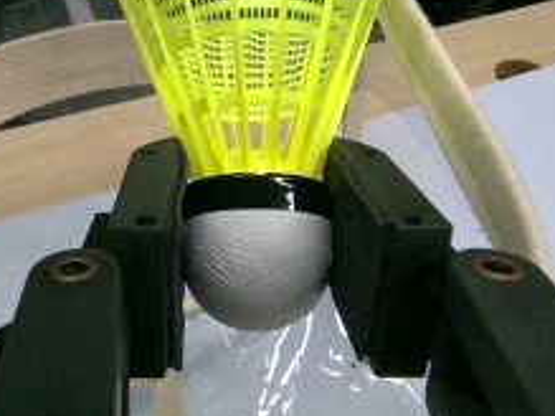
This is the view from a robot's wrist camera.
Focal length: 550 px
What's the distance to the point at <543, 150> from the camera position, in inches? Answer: roughly 15.5 inches
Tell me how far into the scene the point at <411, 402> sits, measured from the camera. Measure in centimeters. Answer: roughly 27.3 centimeters
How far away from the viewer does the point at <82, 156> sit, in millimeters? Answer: roughly 361 millimeters
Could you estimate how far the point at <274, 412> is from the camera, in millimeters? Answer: roughly 260 millimeters
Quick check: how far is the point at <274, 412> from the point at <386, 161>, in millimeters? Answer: roughly 189 millimeters
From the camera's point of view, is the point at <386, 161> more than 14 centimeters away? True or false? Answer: false
